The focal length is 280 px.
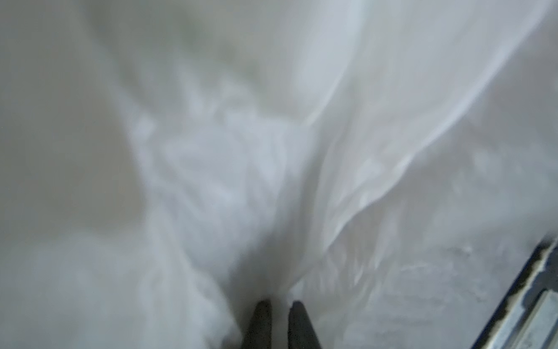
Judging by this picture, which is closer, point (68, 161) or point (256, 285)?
point (68, 161)

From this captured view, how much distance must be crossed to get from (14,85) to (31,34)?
1.3 cm

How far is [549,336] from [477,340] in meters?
0.066

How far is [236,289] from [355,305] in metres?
0.051

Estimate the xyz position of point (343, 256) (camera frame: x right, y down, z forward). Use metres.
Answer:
(0.026, 0.031, 0.116)

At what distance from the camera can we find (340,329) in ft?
0.378

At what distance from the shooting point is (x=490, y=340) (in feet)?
0.504

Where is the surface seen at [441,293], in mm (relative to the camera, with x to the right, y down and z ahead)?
(77, 52, 136)

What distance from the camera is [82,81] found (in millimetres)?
77

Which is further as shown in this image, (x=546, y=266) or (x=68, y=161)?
(x=546, y=266)

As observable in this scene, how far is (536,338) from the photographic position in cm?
16.9

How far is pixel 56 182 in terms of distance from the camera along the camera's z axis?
7.6 centimetres

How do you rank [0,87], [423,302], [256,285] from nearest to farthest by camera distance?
[0,87], [256,285], [423,302]

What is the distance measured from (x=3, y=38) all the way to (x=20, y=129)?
0.021m

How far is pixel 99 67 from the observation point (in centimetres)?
7.8

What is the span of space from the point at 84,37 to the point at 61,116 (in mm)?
21

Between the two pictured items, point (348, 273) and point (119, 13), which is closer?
point (119, 13)

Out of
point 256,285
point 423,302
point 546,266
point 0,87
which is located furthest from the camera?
point 546,266

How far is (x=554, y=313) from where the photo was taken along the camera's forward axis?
6.93 inches

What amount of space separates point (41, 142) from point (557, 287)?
26.6cm

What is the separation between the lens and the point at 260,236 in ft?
0.335

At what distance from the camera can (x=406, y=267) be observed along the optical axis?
0.127 meters

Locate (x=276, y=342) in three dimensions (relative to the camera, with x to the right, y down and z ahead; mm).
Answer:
(-1, 55, 103)
